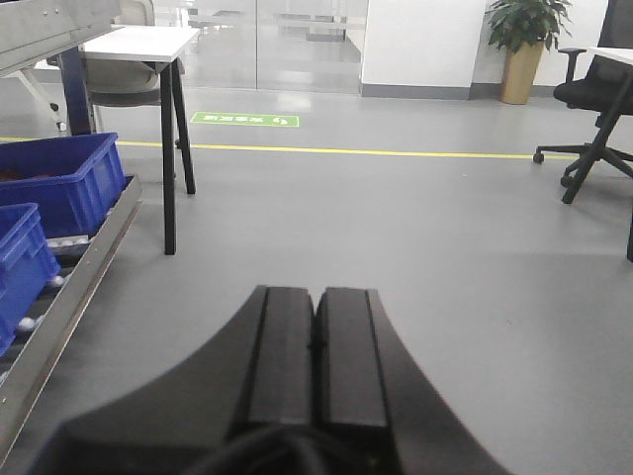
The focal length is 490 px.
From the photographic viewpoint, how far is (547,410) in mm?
1273

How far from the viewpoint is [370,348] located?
0.10 metres

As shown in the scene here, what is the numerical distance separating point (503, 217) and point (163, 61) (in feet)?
5.33

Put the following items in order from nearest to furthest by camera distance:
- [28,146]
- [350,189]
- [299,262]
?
1. [28,146]
2. [299,262]
3. [350,189]

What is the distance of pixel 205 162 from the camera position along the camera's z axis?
9.121 ft

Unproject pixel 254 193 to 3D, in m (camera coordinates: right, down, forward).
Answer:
(-0.252, -0.110, 2.423)

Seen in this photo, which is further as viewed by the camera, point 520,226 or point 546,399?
point 520,226

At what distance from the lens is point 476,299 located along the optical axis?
1693mm

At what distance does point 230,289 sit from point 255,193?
0.83 metres

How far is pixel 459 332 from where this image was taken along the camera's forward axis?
1.53m

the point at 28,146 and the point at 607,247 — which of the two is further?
the point at 607,247

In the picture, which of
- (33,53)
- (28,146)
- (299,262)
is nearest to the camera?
(33,53)

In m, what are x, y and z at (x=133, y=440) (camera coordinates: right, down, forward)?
(-0.022, 0.029, 0.063)

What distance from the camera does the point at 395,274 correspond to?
5.938 ft

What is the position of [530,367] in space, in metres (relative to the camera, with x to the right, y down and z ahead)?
(0.644, 0.435, 1.407)

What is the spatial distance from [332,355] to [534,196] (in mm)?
2684

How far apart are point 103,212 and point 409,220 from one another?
4.387ft

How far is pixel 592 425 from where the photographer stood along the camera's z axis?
4.063ft

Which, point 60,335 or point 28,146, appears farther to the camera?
point 28,146

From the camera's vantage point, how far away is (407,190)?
2.52 m

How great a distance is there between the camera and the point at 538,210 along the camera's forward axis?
2.36 meters

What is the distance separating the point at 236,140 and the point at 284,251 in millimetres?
1417

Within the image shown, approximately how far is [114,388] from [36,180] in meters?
0.56
